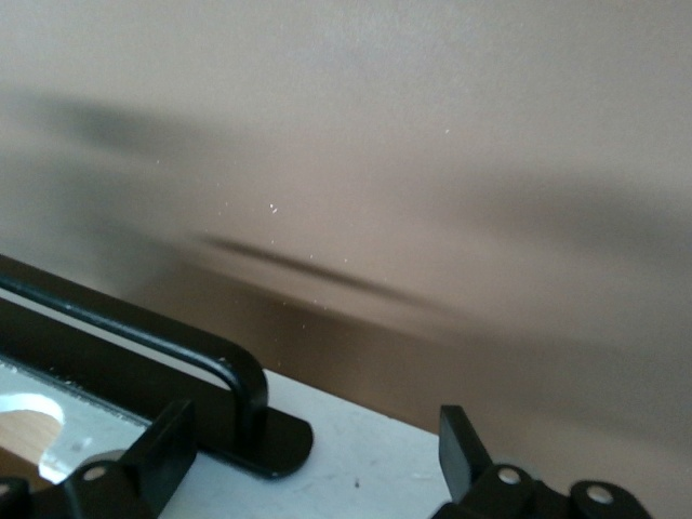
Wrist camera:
Looking through the camera, the panel at column 368, row 465 is about 163 mm away.
Looking at the spot at pixel column 654, row 331 and the spot at pixel column 384, row 389, the one further back is the spot at pixel column 384, row 389.
From where the picture was taken, the spot at pixel column 659, row 307 is about 224 mm away.
The estimated distance from the panel at column 368, row 465 to the spot at pixel column 659, row 307 is 180 mm.
The spot at pixel column 669, row 335 appears at a camera distance of 227 mm.
The spot at pixel column 603, row 295 sits 231 mm from the camera.
In the depth comparison of the spot at pixel column 615, row 276 and the spot at pixel column 121, row 422, the closer one is the spot at pixel column 121, row 422.
Straight-line distance, the spot at pixel column 384, row 389 to the spot at pixel column 654, row 331: 170 mm.
